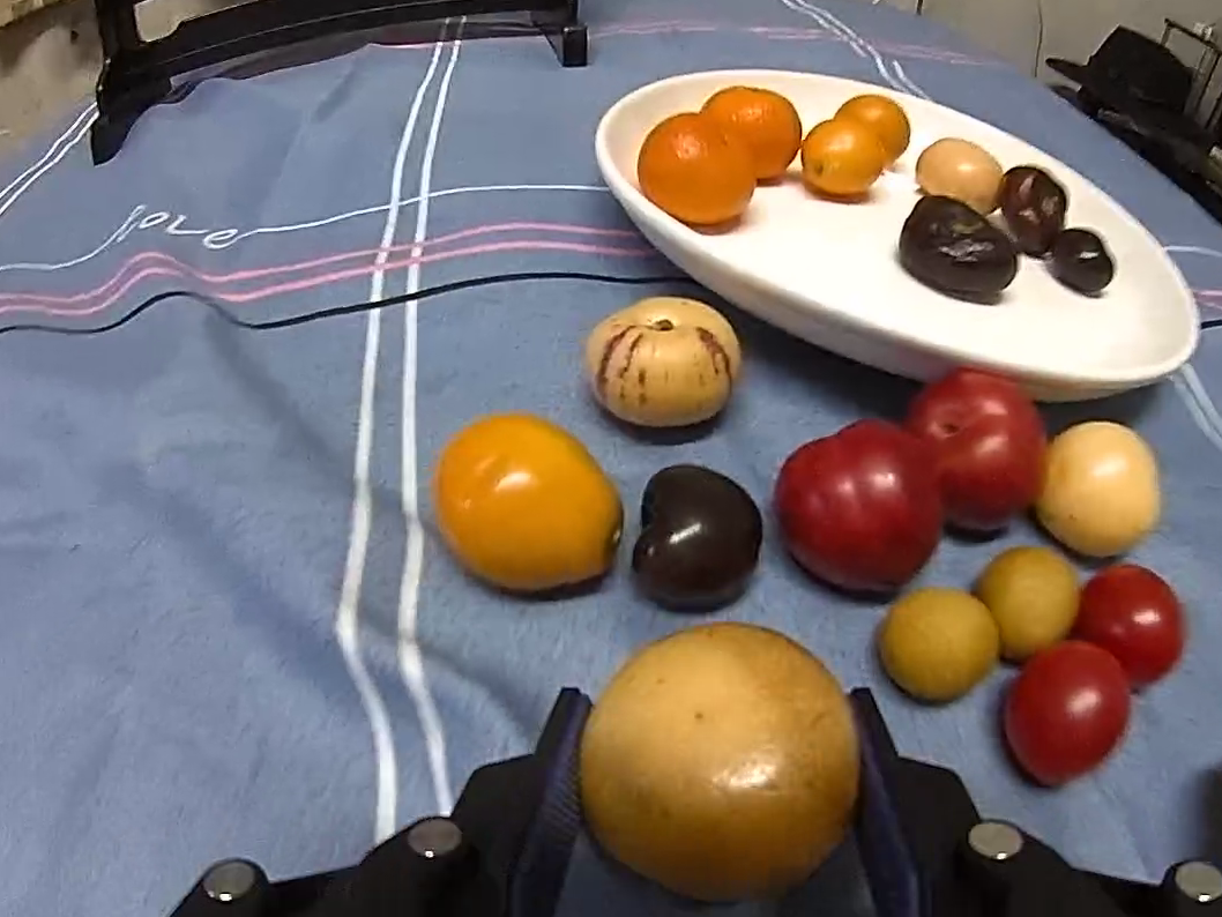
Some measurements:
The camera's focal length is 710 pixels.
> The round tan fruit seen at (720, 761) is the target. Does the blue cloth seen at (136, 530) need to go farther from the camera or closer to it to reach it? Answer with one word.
Closer
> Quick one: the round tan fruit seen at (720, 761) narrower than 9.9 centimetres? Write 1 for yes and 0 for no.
1
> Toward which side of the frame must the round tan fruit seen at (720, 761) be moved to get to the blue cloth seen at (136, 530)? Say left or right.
Left
